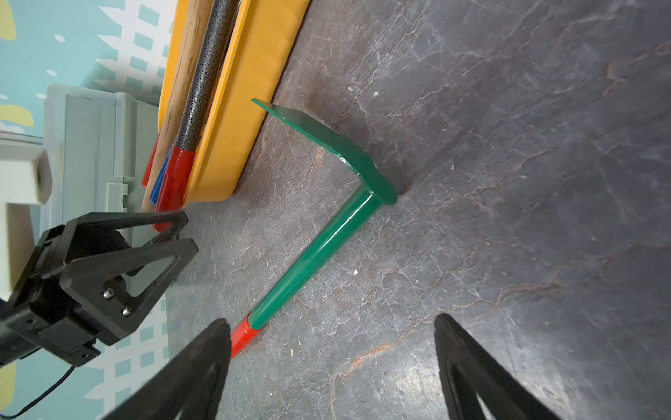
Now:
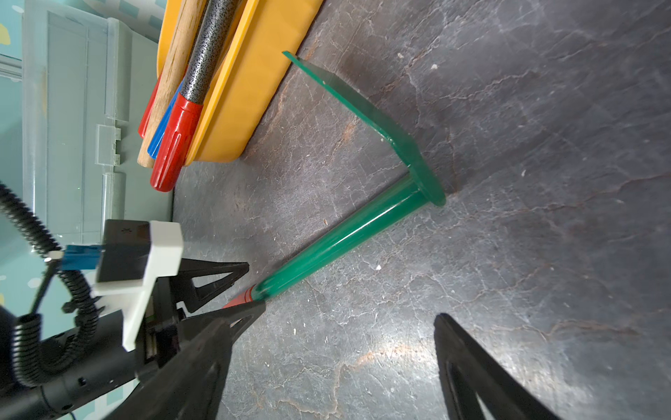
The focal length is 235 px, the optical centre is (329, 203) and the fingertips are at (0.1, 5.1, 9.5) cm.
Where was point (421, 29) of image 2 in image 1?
[362, 66]
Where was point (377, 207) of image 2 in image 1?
[342, 215]
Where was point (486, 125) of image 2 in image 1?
[419, 133]
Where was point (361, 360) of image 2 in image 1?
[352, 367]
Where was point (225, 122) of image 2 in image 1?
[215, 163]
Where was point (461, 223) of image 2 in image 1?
[414, 218]
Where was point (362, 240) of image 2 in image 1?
[337, 249]
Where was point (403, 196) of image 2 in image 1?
[360, 202]
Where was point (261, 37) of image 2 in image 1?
[238, 89]
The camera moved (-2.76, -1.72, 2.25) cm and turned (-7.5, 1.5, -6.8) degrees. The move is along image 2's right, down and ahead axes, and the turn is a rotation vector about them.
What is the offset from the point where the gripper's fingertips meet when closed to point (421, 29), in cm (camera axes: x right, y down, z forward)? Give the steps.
In image 1: (362, 66)
Lens distortion: small
Corrected for the turn = (362, 66) rotated by (7.5, -1.5, 6.8) degrees = (378, 27)
Disparity in x = 378 - 421 = -43 px
Pixels from centre = 378 - 329 = 49 px
Depth = (focal length * move right - pixels from centre * move ahead) / disparity = (235 * (-2.76) - 49 * 2.25) / (-43) = (-648.6 - 110.25) / (-43) = -758.85 / (-43) = 17.6 cm
Right of the camera ~ 6.9 cm
Down from the camera ~ -12.1 cm
Offset = (right, down, depth) - fingertips = (6.9, -12.1, 17.6) - (0.1, 5.1, 9.5) = (6.8, -17.2, 8.1) cm
If I closed now, would that point be between the fingertips? no
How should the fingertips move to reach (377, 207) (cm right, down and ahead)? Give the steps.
In image 1: (342, 215)
Lens distortion: small
Corrected for the turn = (342, 215) rotated by (7.5, -1.5, 6.8) degrees = (336, 185)
Disparity in x = 336 - 377 = -41 px
Pixels from centre = 336 - 329 = 7 px
Depth = (focal length * move right - pixels from centre * move ahead) / disparity = (235 * (-2.76) - 7 * 2.25) / (-41) = (-648.6 - 15.75) / (-41) = -664.35 / (-41) = 16.2 cm
Right of the camera = (x - centre x) * depth / focal length = (377 - 329) * 16.2 / 235 = 3.3 cm
Down from the camera = (y - centre y) * depth / focal length = (207 - 203) * 16.2 / 235 = 0.3 cm
Offset = (right, down, depth) - fingertips = (3.3, 0.3, 16.2) - (0.1, 5.1, 9.5) = (3.2, -4.8, 6.7) cm
If I closed now, would that point be between the fingertips? no
